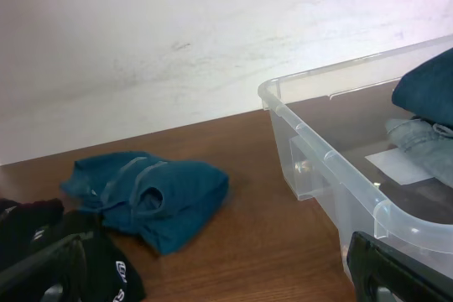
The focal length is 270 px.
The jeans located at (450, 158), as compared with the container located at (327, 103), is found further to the right in the image.
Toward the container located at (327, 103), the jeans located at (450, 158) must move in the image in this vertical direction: up.
